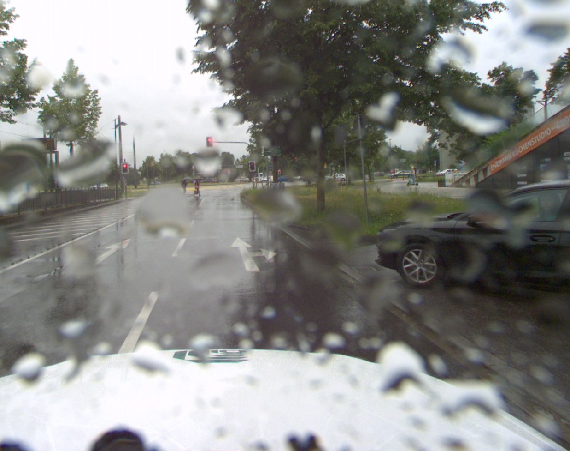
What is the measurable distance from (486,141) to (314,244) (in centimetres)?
6676

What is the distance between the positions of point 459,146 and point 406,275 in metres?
70.9

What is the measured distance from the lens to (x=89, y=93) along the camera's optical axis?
22569 millimetres

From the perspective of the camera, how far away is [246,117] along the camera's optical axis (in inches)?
982

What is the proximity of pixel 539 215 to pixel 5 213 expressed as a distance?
1567cm

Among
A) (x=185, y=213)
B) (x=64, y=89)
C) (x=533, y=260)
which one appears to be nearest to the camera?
(x=533, y=260)

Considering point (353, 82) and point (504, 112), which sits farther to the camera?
point (504, 112)

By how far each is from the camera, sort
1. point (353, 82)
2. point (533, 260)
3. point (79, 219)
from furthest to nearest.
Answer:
point (79, 219), point (353, 82), point (533, 260)

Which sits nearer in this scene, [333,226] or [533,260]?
[533,260]

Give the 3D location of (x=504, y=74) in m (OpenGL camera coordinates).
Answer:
(29.90, 21.16, -67.70)

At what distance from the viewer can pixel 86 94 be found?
2277cm

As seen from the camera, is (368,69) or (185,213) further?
(185,213)

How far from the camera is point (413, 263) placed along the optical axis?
22.0 ft

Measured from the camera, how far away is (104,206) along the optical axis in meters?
26.2

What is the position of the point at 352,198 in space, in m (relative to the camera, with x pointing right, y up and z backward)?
(3.14, 1.43, -23.46)

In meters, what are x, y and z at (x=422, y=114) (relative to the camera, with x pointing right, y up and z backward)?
(3.98, 3.36, -14.20)

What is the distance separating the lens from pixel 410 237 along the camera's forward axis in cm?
695

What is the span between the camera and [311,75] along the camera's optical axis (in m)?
13.8

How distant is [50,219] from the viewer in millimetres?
16997

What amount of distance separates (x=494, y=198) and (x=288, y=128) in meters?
18.8

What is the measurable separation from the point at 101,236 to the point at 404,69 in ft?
105

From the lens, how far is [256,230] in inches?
1695

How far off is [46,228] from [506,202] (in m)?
13.2
